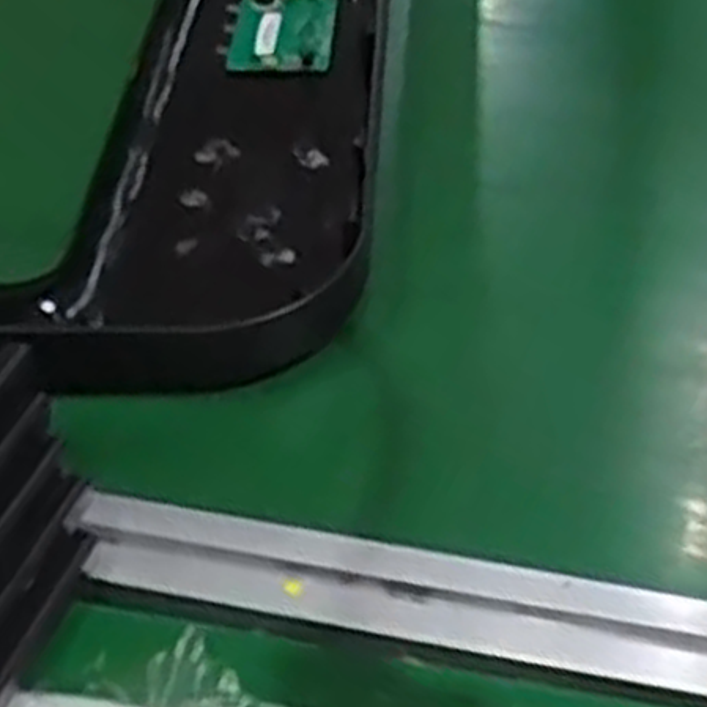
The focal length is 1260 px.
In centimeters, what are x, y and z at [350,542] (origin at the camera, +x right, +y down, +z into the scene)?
(-0.1, 7.3, 49.3)

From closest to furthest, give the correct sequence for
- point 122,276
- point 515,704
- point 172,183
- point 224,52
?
point 515,704
point 122,276
point 172,183
point 224,52

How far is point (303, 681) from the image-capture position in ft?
1.48

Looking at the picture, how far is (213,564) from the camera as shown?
0.49m

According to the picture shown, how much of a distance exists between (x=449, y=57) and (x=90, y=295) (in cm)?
28.1

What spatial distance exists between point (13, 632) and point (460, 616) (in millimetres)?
156

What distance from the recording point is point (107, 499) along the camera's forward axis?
51.3 centimetres

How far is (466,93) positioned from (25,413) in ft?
1.23

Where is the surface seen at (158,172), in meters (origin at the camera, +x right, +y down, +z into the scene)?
(-0.103, -0.096, 0.674)

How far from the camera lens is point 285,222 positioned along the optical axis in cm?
64.0

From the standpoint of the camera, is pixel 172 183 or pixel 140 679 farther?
pixel 172 183

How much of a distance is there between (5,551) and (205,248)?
0.22 metres

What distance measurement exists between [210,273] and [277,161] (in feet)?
0.33

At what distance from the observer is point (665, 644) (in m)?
0.45

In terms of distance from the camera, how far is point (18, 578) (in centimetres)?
44.2

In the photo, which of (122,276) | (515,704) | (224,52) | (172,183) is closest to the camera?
(515,704)

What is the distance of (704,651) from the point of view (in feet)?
1.47

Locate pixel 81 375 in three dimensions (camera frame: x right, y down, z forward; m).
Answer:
(-0.114, 0.009, 0.542)

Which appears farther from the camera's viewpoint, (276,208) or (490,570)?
(276,208)

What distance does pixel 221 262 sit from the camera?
61.4 centimetres

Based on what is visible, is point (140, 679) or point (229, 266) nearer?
point (140, 679)

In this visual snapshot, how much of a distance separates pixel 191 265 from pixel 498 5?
1.078ft

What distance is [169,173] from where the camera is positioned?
0.67 meters
